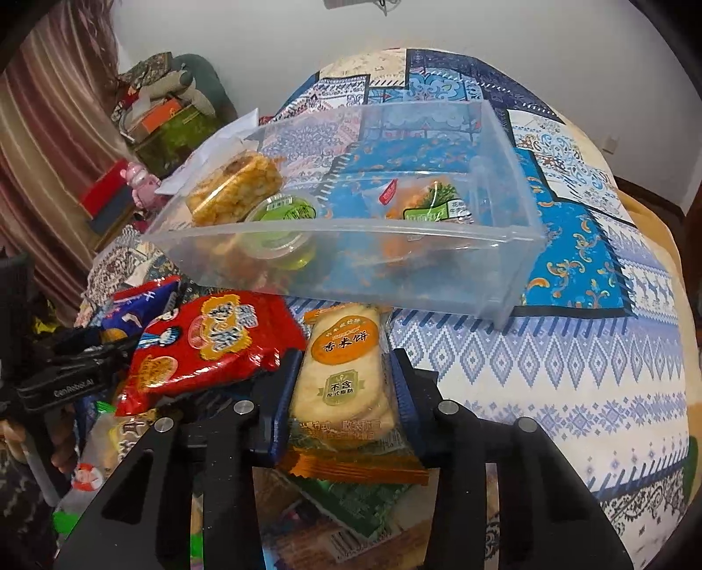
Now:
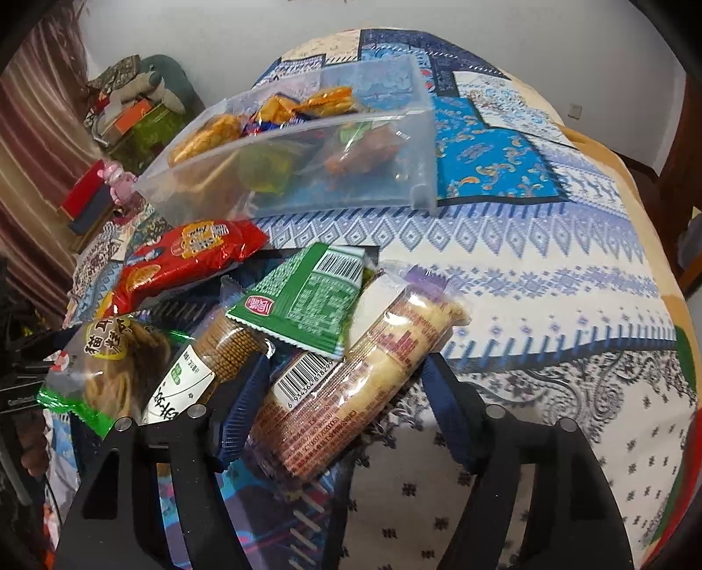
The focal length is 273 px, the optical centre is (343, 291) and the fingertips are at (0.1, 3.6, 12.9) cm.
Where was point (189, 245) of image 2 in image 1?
[210, 334]
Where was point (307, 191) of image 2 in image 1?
[353, 273]
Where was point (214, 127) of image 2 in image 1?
[244, 173]
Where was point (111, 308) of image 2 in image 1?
[125, 403]
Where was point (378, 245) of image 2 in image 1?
[437, 370]
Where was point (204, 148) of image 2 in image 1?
[229, 202]
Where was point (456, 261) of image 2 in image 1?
[516, 397]
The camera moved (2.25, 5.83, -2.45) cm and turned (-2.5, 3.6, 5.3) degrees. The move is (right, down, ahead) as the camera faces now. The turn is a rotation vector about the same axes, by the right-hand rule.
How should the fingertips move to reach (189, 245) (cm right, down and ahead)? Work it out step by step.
Match in image 1: (210, 334)
Lens distortion: too large to triangulate
Depth by eye ≈ 16.2 cm
Right of the camera ≈ -10.5 cm
Down from the camera ≈ -3.1 cm
From the fingertips = (right, down, depth) - fingertips = (-10.5, -3.1, 16.2) - (0.1, 3.6, 12.9) = (-10.6, -6.7, 3.3) cm
Between the fingers? no
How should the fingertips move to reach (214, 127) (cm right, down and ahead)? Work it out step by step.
Match in image 1: (244, 173)
Lens distortion: too large to triangulate
Depth by eye ≈ 18.9 cm
Right of the camera ≈ -11.4 cm
Down from the camera ≈ -14.4 cm
From the fingertips = (right, down, depth) - fingertips = (-11.4, -14.4, 18.9) - (0.1, 3.6, 12.9) = (-11.5, -18.0, 6.0) cm
Between the fingers? no
